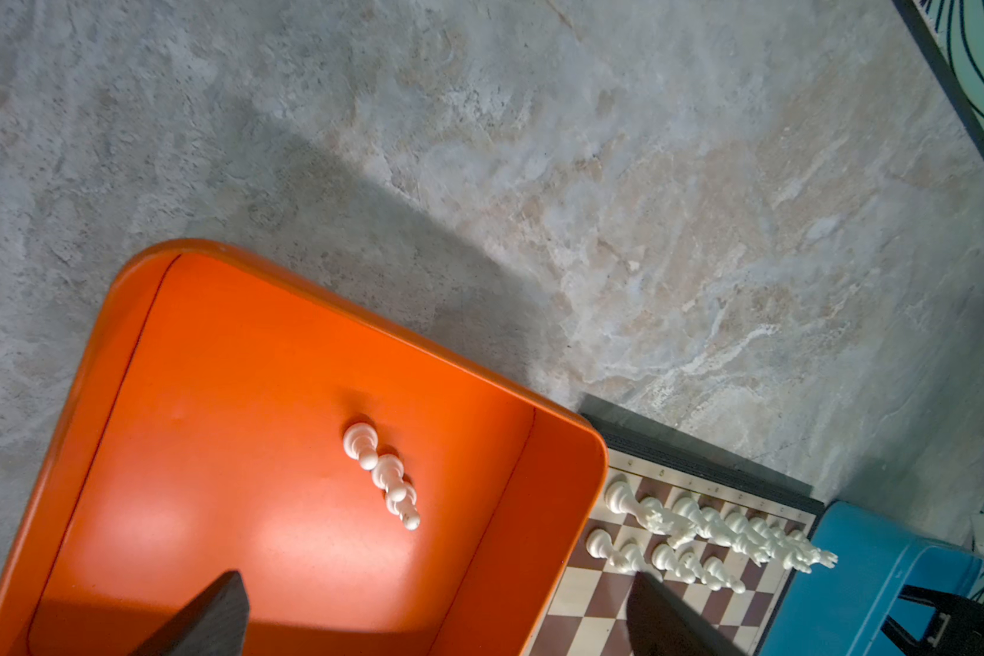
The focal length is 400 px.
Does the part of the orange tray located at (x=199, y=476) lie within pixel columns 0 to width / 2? Yes.
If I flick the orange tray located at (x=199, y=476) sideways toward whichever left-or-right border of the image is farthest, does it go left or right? Right.
